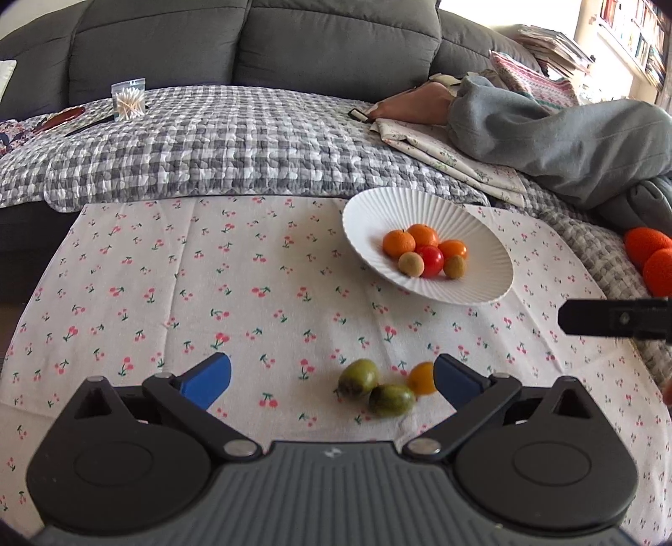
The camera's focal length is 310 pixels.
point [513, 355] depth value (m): 0.285
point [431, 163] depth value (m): 0.484
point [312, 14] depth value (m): 0.653
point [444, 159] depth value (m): 0.487
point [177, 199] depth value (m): 0.378
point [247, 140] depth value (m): 0.414
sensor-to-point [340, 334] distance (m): 0.277
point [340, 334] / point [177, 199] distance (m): 0.287
